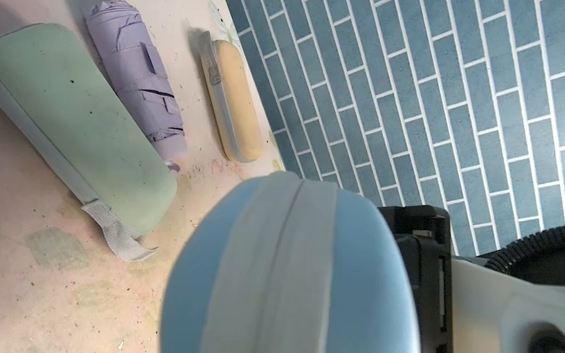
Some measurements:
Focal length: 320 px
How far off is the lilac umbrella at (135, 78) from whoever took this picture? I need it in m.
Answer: about 0.322 m
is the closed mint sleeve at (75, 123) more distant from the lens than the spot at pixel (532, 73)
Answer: no
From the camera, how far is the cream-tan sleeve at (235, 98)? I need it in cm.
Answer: about 47.5 cm
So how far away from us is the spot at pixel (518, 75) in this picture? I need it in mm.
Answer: about 561 mm
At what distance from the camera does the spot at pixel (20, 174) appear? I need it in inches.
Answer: about 9.6 in
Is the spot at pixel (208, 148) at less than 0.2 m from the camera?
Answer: no
